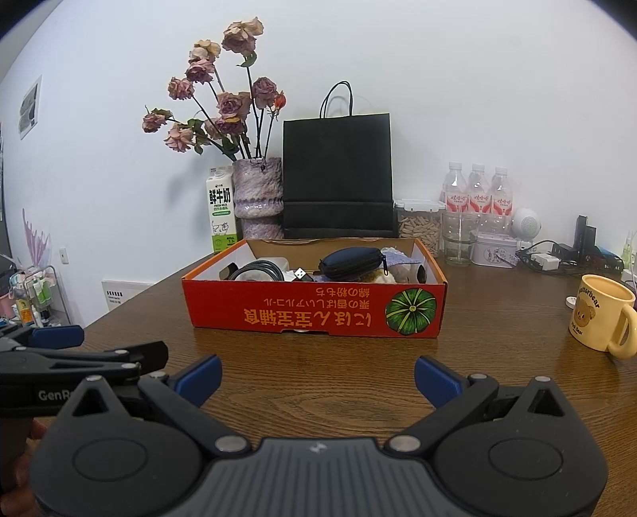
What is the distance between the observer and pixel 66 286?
1.256 metres

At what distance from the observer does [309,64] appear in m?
0.633

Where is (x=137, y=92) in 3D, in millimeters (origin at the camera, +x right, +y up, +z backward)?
(-676, 726, -761)

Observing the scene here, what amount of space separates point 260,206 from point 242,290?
1.309 ft

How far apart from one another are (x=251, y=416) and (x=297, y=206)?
1.759 feet

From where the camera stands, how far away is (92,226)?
40.73 inches

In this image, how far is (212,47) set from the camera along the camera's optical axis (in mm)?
476

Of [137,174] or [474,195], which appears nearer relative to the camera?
[474,195]

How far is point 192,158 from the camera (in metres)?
0.817

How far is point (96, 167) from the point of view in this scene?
0.920 m

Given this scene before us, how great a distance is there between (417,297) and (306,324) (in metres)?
0.134

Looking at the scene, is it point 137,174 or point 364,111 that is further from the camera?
point 137,174

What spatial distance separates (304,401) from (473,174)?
0.667 metres

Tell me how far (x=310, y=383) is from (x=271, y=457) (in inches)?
9.26

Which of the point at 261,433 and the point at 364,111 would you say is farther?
the point at 364,111

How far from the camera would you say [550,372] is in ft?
0.808

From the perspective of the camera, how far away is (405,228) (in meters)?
0.639

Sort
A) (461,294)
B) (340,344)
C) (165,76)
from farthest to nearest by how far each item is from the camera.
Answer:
(165,76), (461,294), (340,344)

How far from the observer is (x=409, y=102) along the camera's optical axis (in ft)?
2.026

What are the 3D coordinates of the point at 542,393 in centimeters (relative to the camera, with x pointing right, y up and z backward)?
(6.9, -3.3, -6.8)

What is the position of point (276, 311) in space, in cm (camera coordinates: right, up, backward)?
(-5.2, -2.9, -35.3)

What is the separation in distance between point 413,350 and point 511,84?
754 millimetres

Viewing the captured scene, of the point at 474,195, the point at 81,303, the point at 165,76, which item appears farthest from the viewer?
the point at 81,303
